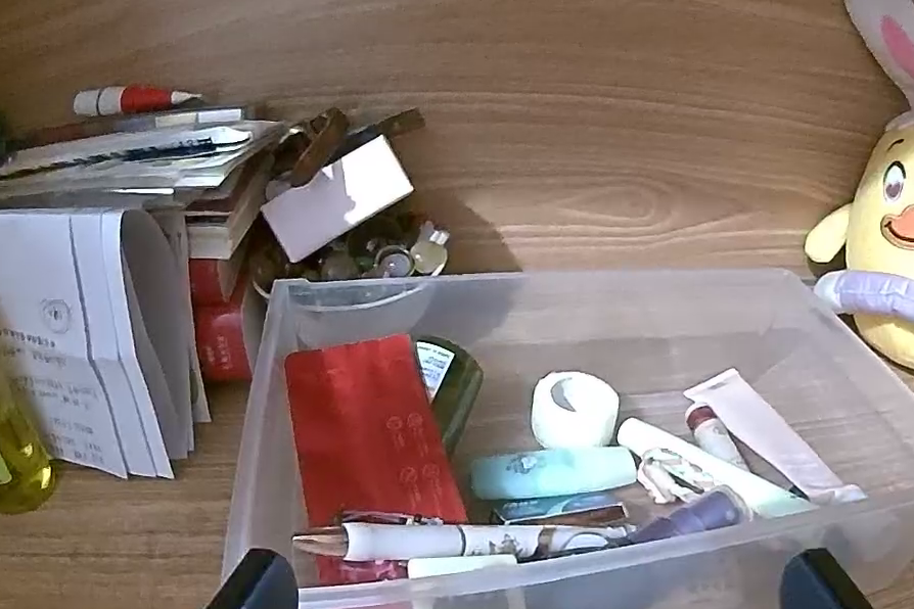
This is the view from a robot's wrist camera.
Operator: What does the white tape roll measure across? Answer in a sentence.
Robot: To fit around the white tape roll, the fingers should spread 39 mm.
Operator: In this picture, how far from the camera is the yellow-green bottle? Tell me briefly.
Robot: The depth of the yellow-green bottle is 226 mm.
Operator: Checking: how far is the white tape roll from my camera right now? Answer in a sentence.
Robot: The distance from the camera to the white tape roll is 302 mm.
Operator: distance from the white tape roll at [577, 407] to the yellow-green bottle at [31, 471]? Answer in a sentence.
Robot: A string stretched from the white tape roll at [577, 407] to the yellow-green bottle at [31, 471] would measure 274 mm.
